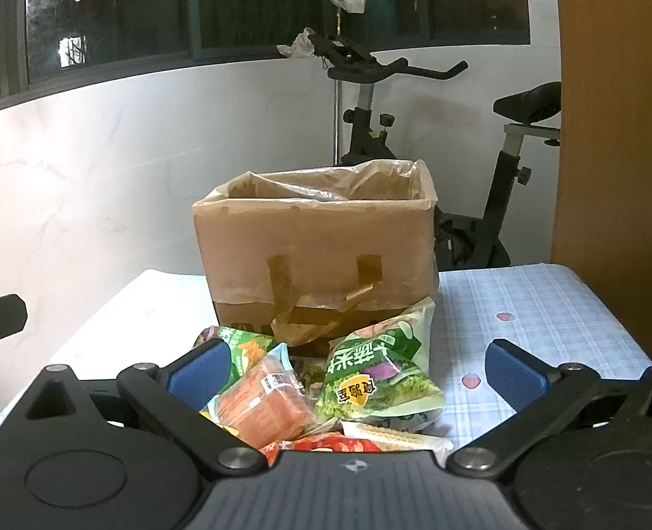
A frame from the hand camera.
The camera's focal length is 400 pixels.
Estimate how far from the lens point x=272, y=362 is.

~16.0 inches

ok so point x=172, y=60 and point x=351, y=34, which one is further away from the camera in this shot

point x=351, y=34

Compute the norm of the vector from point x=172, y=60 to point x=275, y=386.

~54.4 inches

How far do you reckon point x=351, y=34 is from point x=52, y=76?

~51.2 inches

